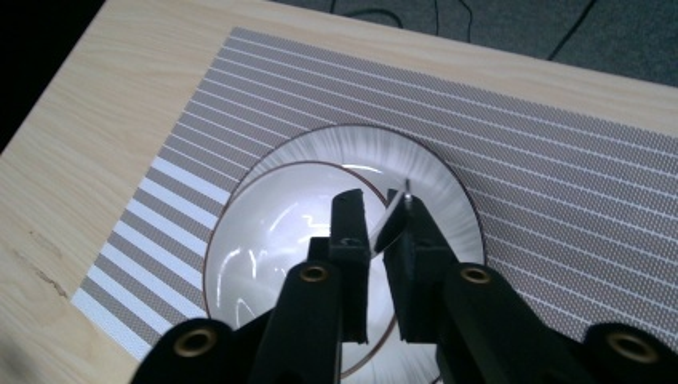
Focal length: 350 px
Checking: how far is the surface at (x=432, y=98) from my camera right now? A rough figure will do. Reply in plain English.

27 centimeters.

Checking: how far is the bowl near (x=272, y=240) from my camera right now? A rough figure will do. Reply in plain English.

22 centimeters.

Checking: how far is the surface at (x=107, y=151) from my camera right now? A rough figure will do. Reply in plain English.

35 centimeters.

Checking: how far is the surface at (x=202, y=180) from my camera right now? A rough figure will do. Reply in plain English.

31 centimeters.

